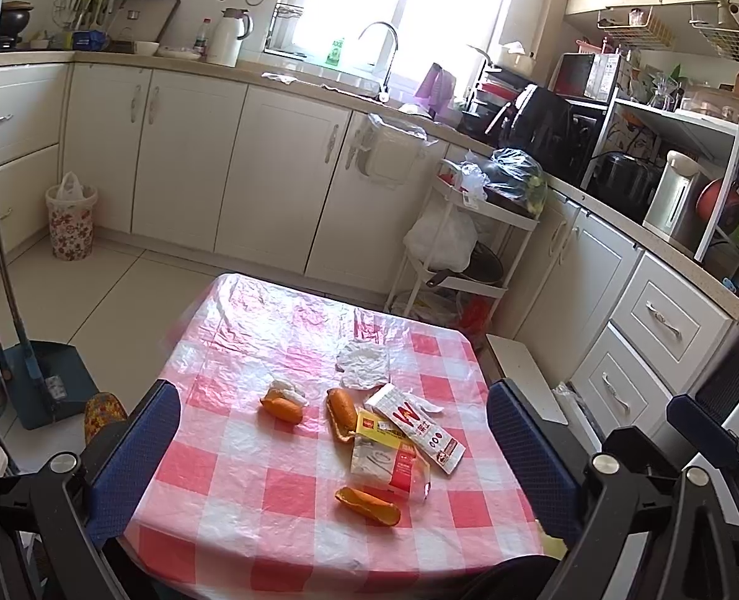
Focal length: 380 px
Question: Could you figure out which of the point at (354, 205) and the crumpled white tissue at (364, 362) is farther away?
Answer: the point at (354, 205)

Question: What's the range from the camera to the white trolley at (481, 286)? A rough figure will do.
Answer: approximately 1300 millimeters

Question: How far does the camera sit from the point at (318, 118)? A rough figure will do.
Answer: approximately 1175 millimeters

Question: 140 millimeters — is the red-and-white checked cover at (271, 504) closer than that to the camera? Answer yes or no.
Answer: no

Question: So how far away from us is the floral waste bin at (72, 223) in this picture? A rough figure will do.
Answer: approximately 1046 millimeters

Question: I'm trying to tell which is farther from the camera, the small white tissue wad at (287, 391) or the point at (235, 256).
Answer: the point at (235, 256)

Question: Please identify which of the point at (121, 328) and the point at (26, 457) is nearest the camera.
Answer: the point at (26, 457)

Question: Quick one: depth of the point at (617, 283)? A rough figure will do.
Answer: approximately 886 millimeters

